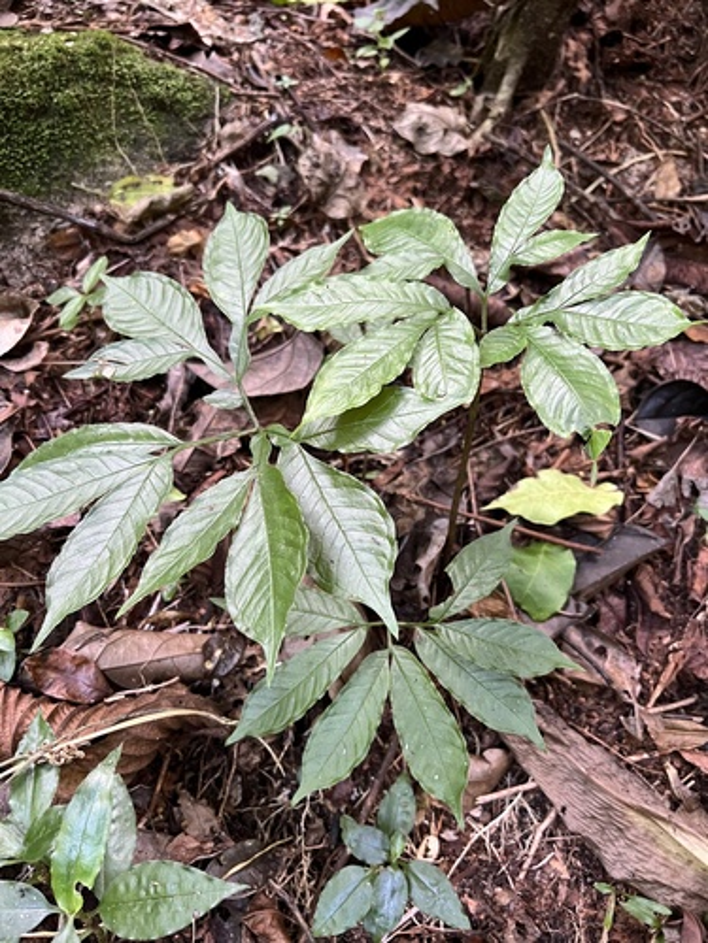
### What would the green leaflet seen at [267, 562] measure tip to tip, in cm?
The actual length of the green leaflet seen at [267, 562] is close to 9.8 centimeters.

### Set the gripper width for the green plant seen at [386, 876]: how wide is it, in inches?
The physical width of the green plant seen at [386, 876] comes out to 3.4 inches.

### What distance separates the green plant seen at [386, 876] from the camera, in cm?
Looking through the camera, the green plant seen at [386, 876] is about 57.3 centimeters away.

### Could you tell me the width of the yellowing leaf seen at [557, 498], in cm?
The span of the yellowing leaf seen at [557, 498] from edge to edge is 3.7 centimeters.

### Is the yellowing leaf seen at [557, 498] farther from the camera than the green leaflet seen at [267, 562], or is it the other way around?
Of the pair the yellowing leaf seen at [557, 498] and the green leaflet seen at [267, 562], the one farther out is the yellowing leaf.

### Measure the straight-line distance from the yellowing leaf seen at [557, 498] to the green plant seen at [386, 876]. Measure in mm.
Straight-line distance, the yellowing leaf seen at [557, 498] to the green plant seen at [386, 876]: 276 millimeters.

